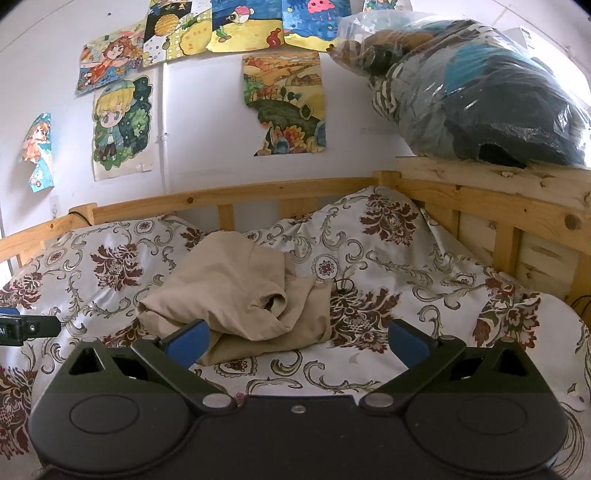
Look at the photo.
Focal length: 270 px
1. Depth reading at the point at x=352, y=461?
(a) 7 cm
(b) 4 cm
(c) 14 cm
b
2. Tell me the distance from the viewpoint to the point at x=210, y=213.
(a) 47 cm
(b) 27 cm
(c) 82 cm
c
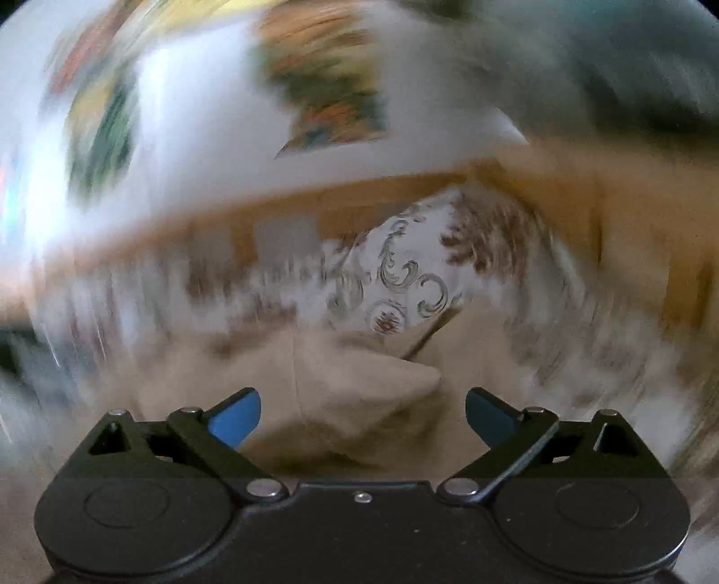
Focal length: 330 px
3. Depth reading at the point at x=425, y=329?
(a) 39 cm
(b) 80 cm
a
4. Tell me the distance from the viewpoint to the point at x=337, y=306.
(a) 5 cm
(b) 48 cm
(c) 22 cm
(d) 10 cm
b
